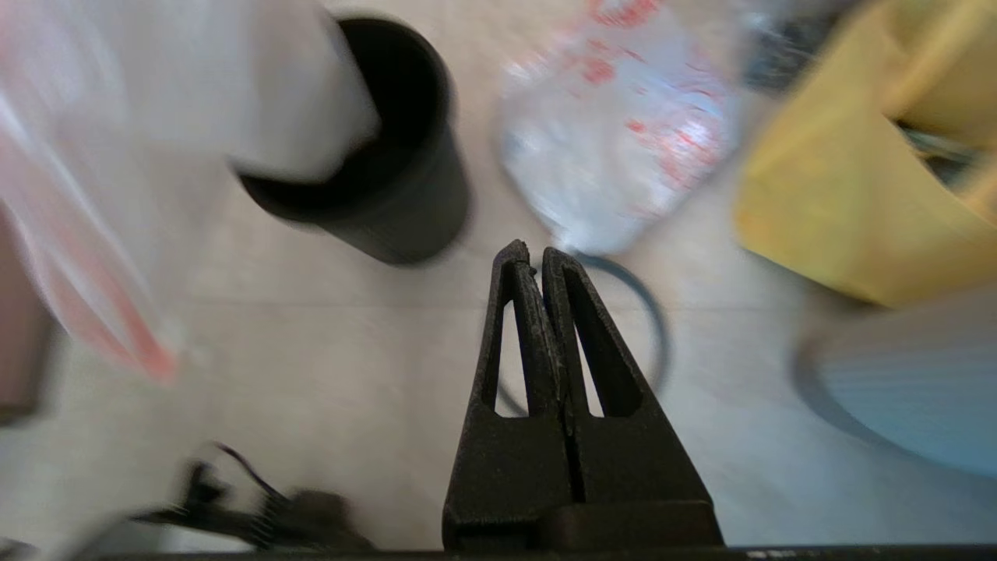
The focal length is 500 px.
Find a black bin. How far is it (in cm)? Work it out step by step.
Position in the image: (389, 205)
Endpoints: (331, 233), (441, 60)
Size in the image = √((441 − 331)² + (233 − 60)²) = 205 px
True size ≈ 21.5 cm
Distance from the camera = focal length × true size / size in the image = 500 × 21.5 / 205 = 52.4 cm
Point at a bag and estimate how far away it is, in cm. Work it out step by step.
Position in the image: (618, 100)
Endpoints: (522, 192), (700, 51)
Size in the image = √((700 − 522)² + (192 − 51)²) = 227 px
True size ≈ 28.3 cm
Distance from the camera = focal length × true size / size in the image = 500 × 28.3 / 227 = 62.3 cm
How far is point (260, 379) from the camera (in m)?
0.758
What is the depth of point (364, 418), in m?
0.722
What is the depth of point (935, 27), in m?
0.400
